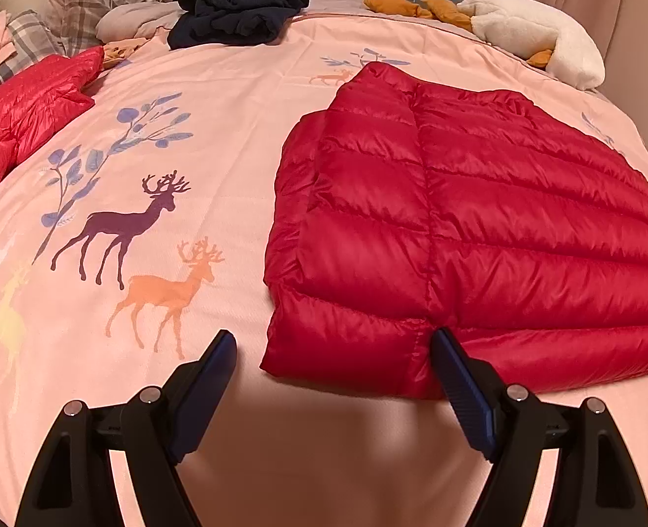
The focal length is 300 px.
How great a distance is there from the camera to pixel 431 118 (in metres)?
0.154

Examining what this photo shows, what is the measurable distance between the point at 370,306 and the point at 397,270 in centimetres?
1.7

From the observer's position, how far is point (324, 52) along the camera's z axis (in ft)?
1.546

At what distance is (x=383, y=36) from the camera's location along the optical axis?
0.503m

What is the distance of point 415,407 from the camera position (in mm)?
123

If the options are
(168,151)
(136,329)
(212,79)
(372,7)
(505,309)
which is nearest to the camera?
(505,309)

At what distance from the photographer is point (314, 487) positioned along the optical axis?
0.328 feet

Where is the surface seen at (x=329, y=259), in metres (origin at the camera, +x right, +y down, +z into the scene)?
(0.002, -0.002, 0.112)

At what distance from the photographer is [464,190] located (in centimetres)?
12.1

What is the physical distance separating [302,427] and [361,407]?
2.7 cm

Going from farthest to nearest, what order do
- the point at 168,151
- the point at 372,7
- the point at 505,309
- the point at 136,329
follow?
the point at 372,7 → the point at 168,151 → the point at 136,329 → the point at 505,309

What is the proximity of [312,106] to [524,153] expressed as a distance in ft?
0.802

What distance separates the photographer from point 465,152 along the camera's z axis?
0.132m

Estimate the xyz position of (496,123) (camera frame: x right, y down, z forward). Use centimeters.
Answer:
(10.4, -8.4, 14.7)

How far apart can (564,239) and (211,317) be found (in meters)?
0.177

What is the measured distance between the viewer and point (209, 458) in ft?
0.339

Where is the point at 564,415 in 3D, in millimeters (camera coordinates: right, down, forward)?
(71, 46, 60)

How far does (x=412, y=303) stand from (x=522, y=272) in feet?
0.164

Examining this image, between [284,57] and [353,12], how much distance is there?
29.6cm

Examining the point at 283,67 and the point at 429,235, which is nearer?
the point at 429,235

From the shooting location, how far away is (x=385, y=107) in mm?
161

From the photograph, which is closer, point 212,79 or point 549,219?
point 549,219

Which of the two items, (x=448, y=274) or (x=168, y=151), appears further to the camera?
(x=168, y=151)
